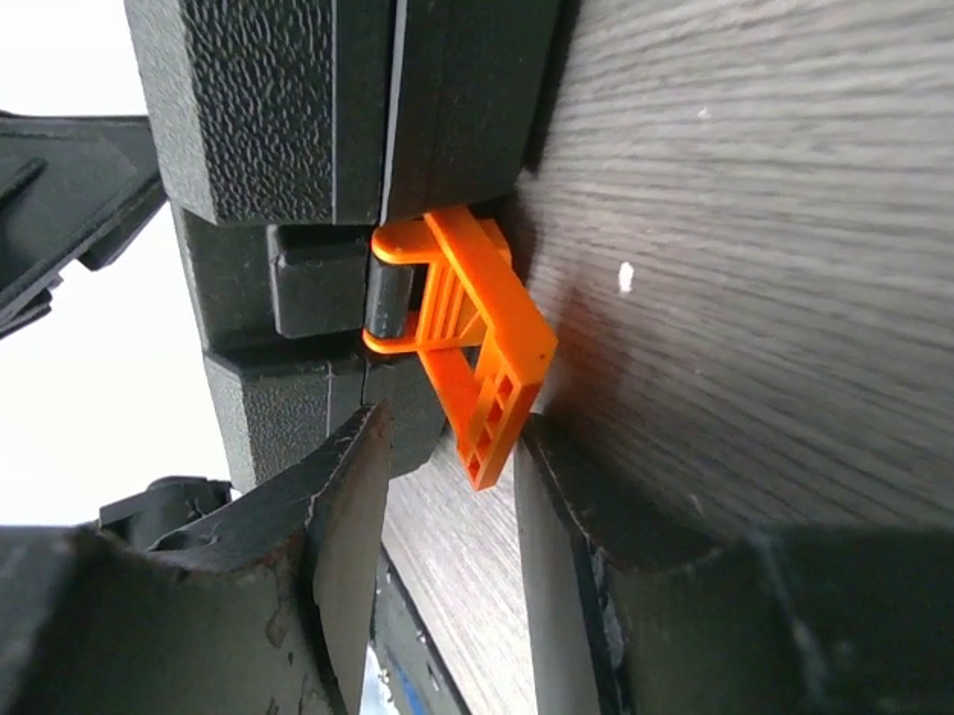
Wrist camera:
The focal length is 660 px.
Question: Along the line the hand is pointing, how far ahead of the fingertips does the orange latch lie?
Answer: 1.3 centimetres.

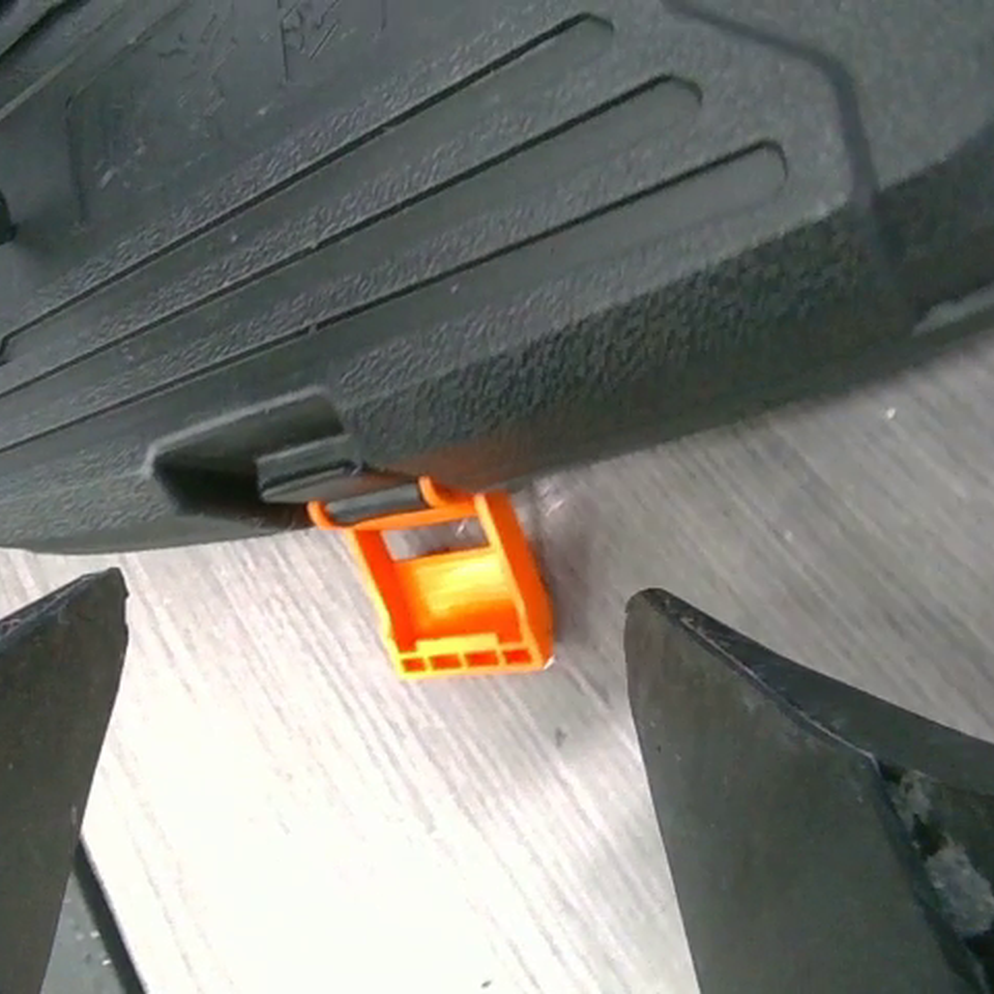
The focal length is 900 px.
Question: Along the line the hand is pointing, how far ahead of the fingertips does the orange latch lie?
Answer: 2.2 centimetres.

